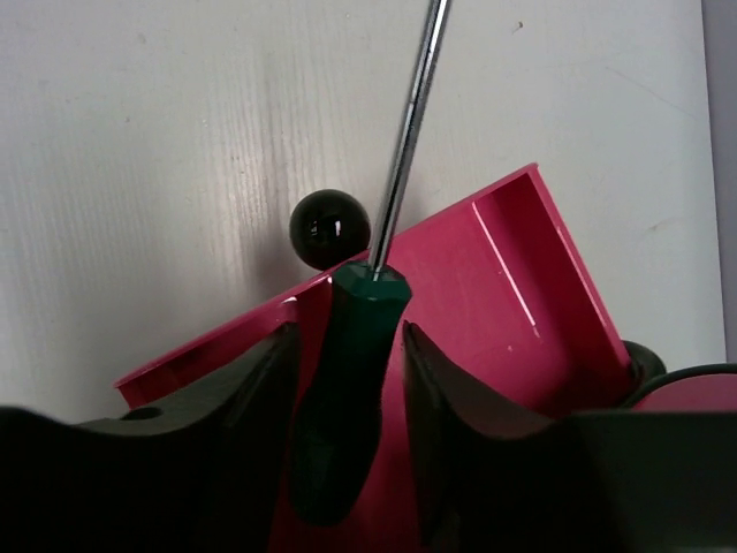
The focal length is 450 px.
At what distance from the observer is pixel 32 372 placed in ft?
0.675

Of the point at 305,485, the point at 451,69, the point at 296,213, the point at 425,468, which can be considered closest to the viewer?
the point at 425,468

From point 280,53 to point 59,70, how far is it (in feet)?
0.342

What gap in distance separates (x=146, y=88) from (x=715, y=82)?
39.6 centimetres

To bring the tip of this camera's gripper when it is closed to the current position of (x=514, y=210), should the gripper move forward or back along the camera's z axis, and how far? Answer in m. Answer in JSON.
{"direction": "forward", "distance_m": 0.034}

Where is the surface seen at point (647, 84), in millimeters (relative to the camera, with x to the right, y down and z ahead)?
(201, -143, 322)

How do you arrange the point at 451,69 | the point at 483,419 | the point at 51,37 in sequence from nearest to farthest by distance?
the point at 483,419 → the point at 51,37 → the point at 451,69

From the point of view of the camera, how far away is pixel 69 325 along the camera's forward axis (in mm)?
210

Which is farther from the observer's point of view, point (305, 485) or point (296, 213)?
point (296, 213)

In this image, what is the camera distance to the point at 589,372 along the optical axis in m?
0.197

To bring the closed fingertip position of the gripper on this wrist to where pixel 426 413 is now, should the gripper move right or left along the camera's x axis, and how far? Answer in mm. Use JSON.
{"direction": "right", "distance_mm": 18}

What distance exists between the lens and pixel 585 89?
30.4 cm

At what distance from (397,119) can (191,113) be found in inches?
4.40

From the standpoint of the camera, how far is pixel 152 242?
0.221 m

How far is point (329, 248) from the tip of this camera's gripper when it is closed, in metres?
0.032

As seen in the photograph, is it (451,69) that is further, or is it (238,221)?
(451,69)

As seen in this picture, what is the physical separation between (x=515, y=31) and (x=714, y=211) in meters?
0.214

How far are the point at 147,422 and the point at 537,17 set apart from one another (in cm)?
32.7

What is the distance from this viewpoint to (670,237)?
1.093 ft

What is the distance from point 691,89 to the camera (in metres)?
0.336

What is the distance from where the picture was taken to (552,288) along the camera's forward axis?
19.2 cm

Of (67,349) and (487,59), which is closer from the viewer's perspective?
(67,349)

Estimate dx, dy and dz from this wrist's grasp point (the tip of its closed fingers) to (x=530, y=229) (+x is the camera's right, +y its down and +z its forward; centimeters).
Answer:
(7.2, -3.8, 3.4)

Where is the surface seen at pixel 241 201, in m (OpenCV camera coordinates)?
(-0.066, -0.043, 0.234)

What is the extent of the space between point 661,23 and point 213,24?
0.313m

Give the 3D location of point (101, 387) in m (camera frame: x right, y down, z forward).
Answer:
(-0.128, 0.050, 0.215)

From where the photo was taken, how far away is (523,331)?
204 millimetres
